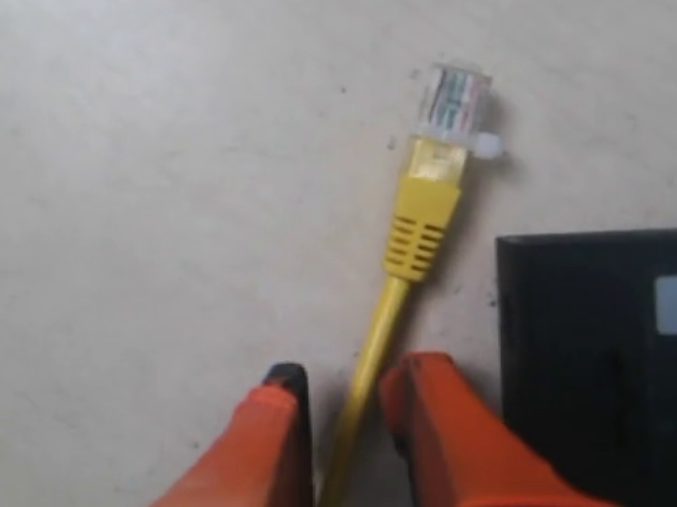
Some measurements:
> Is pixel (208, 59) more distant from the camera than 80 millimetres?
Yes
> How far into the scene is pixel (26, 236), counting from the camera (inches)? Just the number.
5.5
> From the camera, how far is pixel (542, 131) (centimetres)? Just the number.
12.8
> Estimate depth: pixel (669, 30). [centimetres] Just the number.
12.6
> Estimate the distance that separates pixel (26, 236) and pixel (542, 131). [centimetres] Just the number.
10.5
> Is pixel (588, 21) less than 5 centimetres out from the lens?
No
